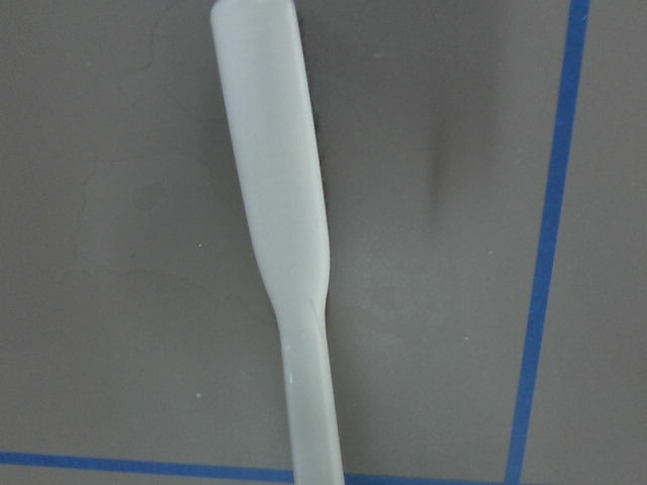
From where the picture was taken, point (x=109, y=112) is about 0.27 m away.
Point (x=430, y=230) lies at roughly 0.27 m from the camera.
The range from the camera to point (x=119, y=343) is 0.30 m.
In this image, the depth of point (x=288, y=342) is roughly 0.24 m.
A string stretched from point (x=470, y=155) to point (x=430, y=230) would measure 0.05 m.
Between point (x=470, y=155) and point (x=494, y=427), the object deeper in the scene is point (x=494, y=427).
The picture puts point (x=587, y=254) at a depth of 0.27 m.
